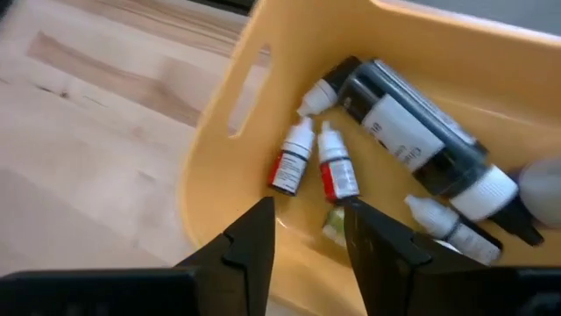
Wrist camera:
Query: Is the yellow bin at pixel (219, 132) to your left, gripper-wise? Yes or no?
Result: Yes
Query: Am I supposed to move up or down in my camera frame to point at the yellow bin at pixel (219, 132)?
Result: Up
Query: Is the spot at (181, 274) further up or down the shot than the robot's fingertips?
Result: Down
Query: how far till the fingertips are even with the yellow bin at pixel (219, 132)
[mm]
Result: 19 mm
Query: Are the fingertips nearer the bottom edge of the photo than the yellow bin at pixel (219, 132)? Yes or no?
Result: Yes
